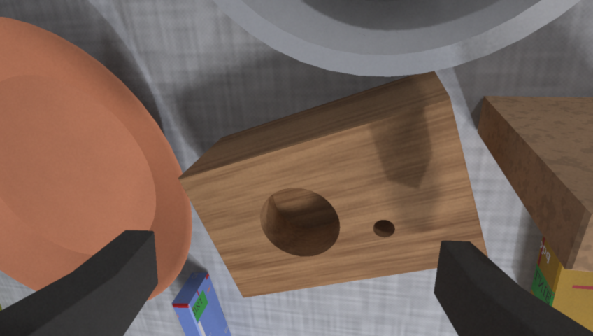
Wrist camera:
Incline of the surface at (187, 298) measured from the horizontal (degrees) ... 90
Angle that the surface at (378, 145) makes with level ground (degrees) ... 0
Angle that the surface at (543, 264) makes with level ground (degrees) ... 90
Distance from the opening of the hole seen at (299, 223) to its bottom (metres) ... 0.02
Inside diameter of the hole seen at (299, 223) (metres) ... 0.03
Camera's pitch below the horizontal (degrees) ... 62
